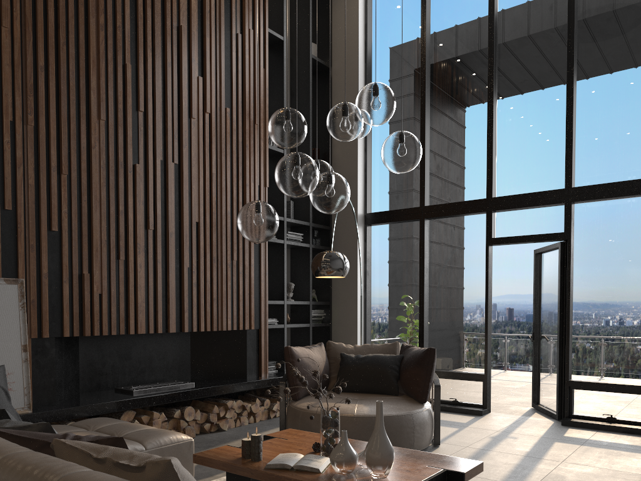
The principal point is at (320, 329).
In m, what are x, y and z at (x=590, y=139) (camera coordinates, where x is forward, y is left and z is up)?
(5.78, -2.85, 2.00)

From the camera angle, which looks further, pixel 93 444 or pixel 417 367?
pixel 417 367

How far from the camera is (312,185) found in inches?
114

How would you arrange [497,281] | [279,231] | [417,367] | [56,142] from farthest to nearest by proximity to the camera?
[497,281] → [279,231] → [417,367] → [56,142]

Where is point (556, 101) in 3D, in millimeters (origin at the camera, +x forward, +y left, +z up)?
(5975, -2570, 2492)

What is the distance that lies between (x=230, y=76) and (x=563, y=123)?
3.61 m

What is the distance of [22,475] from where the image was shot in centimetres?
145

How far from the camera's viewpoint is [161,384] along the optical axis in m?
5.43

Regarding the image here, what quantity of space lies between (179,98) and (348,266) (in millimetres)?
2444

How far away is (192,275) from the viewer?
17.8 ft

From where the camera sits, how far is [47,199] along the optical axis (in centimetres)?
428

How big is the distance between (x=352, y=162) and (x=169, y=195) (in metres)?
2.98

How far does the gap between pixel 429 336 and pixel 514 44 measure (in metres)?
3.50

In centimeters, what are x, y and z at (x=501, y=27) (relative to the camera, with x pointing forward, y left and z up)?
(631, -209, 348)

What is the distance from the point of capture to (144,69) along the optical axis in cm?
494

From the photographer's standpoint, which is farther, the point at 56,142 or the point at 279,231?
the point at 279,231

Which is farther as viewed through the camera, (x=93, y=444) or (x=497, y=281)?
(x=497, y=281)

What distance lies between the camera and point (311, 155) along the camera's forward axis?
7118 mm

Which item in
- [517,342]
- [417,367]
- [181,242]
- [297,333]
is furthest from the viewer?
[517,342]

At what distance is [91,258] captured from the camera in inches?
180

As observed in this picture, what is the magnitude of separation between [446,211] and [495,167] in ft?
2.40

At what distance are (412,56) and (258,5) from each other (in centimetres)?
208

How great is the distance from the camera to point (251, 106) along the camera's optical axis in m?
5.99
